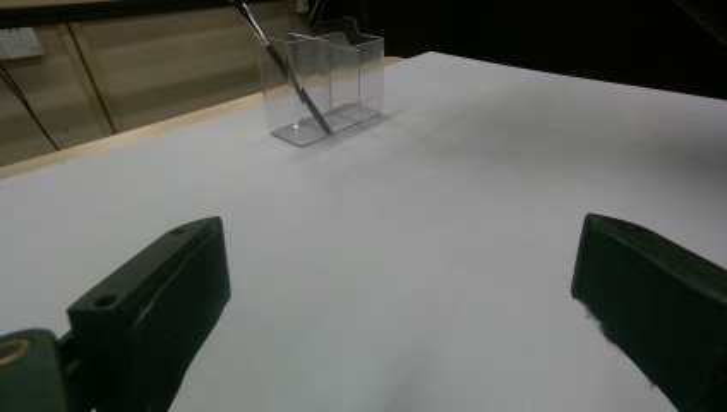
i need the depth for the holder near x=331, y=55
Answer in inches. 13.9
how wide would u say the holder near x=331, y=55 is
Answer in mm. 128
